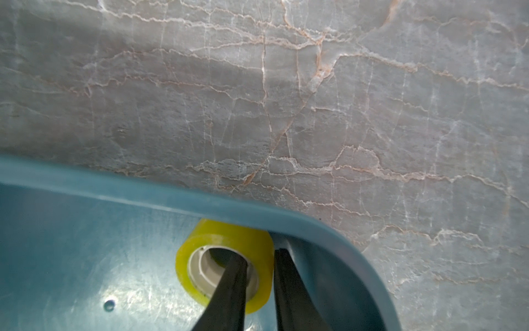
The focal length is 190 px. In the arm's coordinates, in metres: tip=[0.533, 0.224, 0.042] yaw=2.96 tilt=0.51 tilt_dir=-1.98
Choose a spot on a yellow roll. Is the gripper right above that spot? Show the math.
Yellow roll: at (199, 264)
Spot straight below the gripper: (261, 266)
Error right in the image ≈ -0.031 m
Error up in the image ≈ 0.003 m
Image right, in the arm's axes = (cos(yaw), sin(yaw)) = (cos(2.96), sin(2.96)) = (-0.984, 0.181)
Image up, in the arm's axes = (-sin(yaw), cos(yaw)) = (-0.181, -0.984)
Move = error right × image right + error up × image up = -0.031 × (-0.984, 0.181) + 0.003 × (-0.181, -0.984) = (0.030, -0.009) m
Goal = tip + move = (0.533, 0.224) + (0.030, -0.009) = (0.563, 0.215) m
Length of the move = √(0.030² + (-0.009)²) = 0.031 m
Lined up (within 0.02 m)? 0.031 ≥ 0.02, so no
